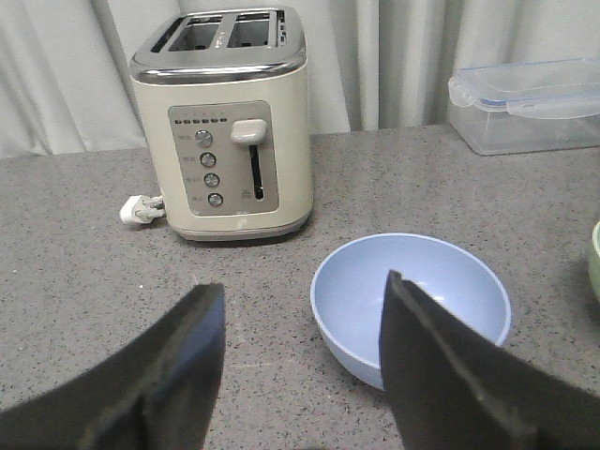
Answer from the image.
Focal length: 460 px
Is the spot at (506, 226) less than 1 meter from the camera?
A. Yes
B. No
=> A
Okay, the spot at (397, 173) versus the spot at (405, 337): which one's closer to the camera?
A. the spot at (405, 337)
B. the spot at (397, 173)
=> A
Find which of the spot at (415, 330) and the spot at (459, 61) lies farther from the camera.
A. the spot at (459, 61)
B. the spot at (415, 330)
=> A
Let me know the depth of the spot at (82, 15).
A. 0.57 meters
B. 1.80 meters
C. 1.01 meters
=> A
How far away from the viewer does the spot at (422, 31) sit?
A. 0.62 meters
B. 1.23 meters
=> A
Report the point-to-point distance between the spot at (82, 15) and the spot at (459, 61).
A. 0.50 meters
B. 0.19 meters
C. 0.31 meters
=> A
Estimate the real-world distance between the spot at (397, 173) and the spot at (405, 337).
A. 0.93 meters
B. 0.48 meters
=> B
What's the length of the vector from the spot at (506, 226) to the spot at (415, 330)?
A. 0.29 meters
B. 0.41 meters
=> B
